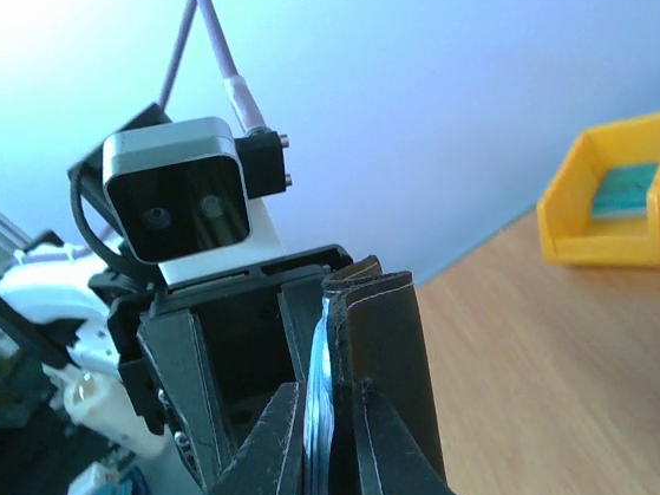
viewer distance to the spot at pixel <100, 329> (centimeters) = 47.3
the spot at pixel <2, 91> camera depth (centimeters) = 58.1
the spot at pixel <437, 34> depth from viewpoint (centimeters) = 60.9
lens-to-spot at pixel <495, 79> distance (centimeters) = 64.3
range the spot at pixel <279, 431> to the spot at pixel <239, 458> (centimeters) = 0.9
